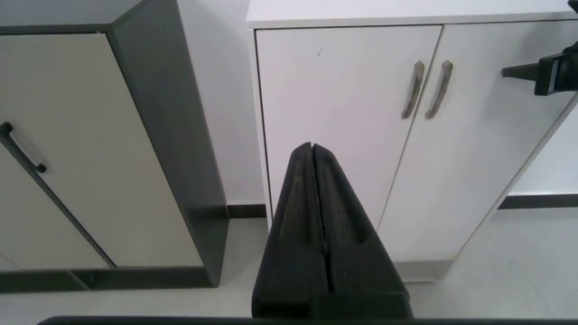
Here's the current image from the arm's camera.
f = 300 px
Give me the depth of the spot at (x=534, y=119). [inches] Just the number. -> 20.6
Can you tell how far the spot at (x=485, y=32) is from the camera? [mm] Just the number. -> 421
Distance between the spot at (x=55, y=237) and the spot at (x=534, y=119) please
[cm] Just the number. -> 108.6
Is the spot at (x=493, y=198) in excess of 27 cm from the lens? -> Yes.
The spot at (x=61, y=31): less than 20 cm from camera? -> No.
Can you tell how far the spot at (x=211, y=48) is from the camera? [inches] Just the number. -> 28.9
